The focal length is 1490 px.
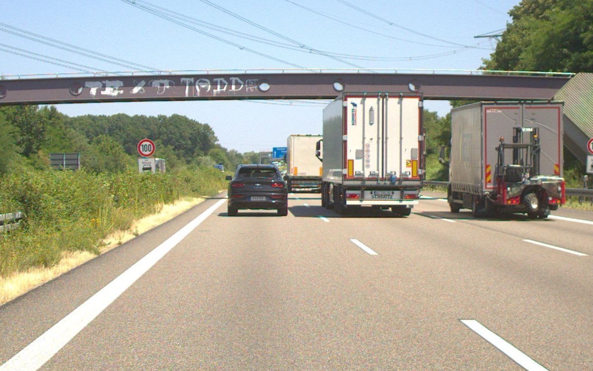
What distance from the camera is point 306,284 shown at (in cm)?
1951

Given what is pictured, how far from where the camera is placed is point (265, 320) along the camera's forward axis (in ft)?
48.4

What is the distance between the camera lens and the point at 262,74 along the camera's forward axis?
7950 cm

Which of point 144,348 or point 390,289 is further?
point 390,289

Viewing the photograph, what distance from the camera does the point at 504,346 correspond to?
12772 millimetres

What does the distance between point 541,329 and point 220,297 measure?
4702 millimetres

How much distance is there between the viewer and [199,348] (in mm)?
12580

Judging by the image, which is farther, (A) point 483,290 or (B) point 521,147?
(B) point 521,147

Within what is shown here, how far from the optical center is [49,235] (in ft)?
77.1

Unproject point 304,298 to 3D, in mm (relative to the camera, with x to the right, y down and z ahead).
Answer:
(89, 1306, 17412)

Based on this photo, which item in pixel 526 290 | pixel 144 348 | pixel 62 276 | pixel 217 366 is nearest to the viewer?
pixel 217 366

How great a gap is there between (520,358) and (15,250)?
11.4 m

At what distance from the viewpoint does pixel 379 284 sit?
1953 centimetres

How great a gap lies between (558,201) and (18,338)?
33.0 m

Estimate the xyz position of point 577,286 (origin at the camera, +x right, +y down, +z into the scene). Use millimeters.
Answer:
(3665, 1302, 19503)

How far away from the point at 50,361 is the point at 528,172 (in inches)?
1331

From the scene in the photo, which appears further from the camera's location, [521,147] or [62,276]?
[521,147]

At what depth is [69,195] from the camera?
28569mm

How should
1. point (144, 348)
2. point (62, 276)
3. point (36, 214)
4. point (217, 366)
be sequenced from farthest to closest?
1. point (36, 214)
2. point (62, 276)
3. point (144, 348)
4. point (217, 366)

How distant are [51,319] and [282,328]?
2.48 meters

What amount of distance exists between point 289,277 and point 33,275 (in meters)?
3.59

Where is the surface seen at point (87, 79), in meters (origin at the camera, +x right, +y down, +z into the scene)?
(-11.13, -5.58, 79.34)

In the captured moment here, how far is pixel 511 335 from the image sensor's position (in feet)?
45.3
